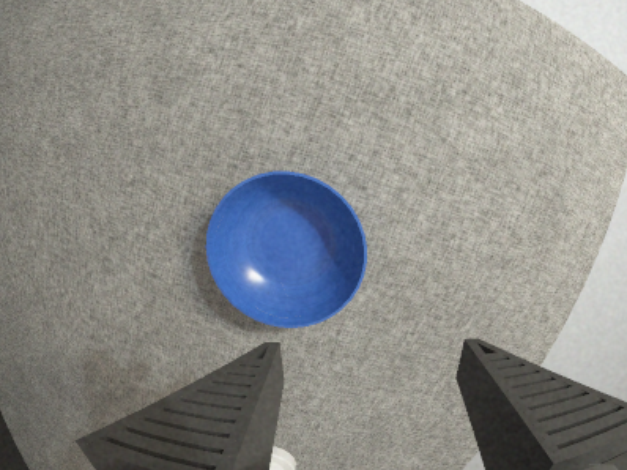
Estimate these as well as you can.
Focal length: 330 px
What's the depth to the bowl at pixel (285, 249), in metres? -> 0.376 m
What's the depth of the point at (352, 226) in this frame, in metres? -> 0.331 m
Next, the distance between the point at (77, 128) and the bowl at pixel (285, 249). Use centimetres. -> 34.2 cm
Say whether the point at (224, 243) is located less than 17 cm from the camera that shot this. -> no
